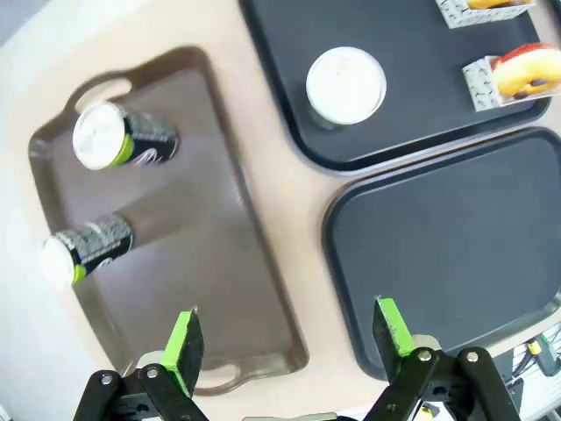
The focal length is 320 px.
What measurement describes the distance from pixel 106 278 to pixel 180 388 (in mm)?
355

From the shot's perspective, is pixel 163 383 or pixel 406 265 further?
pixel 406 265

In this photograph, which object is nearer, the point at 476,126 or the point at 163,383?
the point at 163,383

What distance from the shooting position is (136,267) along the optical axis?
36.2 cm

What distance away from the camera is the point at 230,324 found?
37.2cm

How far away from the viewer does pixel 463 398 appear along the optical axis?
8.2cm

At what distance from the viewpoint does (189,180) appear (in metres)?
0.330

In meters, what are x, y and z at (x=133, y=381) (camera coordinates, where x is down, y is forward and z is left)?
(0.050, 0.086, 0.050)

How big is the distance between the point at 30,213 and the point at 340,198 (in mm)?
437

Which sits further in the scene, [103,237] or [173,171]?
[173,171]

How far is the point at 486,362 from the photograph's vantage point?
82 millimetres

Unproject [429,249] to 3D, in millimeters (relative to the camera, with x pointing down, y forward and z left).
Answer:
(26, 332, -161)

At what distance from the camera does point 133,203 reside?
341 millimetres

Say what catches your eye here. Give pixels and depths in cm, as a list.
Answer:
- brown tray (218, 254): 34.9 cm

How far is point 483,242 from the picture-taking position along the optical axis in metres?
0.326

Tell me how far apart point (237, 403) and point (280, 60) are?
1.474 ft

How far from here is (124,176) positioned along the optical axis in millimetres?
333

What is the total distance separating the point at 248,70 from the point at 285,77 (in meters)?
0.039
